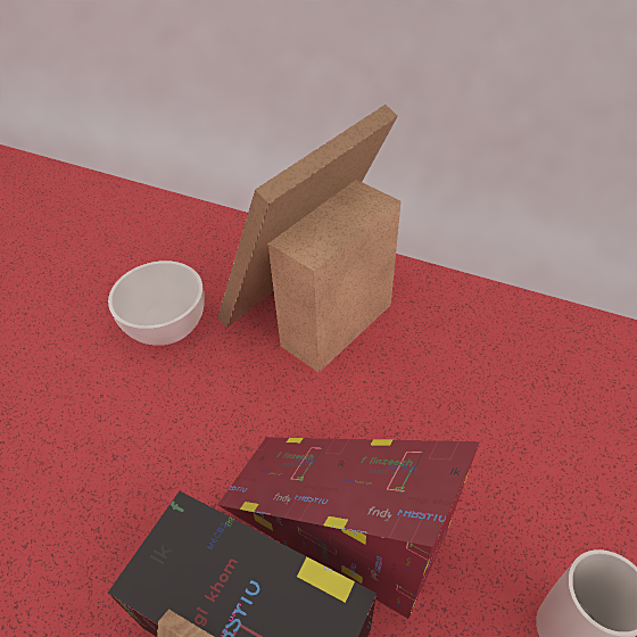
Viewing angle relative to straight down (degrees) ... 41 degrees
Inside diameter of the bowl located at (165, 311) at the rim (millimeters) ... 79 millimeters
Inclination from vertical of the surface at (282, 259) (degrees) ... 1 degree
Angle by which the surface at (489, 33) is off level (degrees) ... 90 degrees
